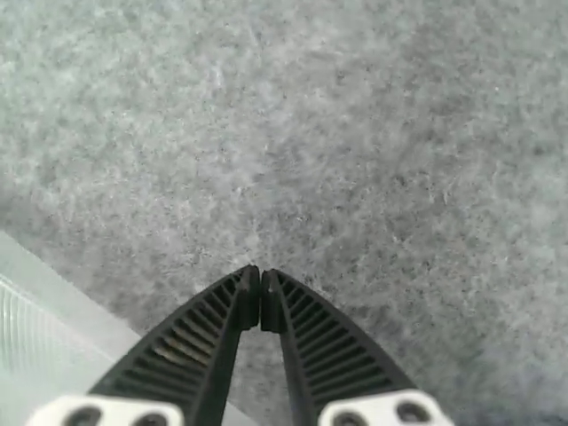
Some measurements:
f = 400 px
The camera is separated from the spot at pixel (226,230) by 0.15 m.
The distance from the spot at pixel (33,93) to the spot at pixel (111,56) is 0.04 m.
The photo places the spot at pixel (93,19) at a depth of 0.17 m.
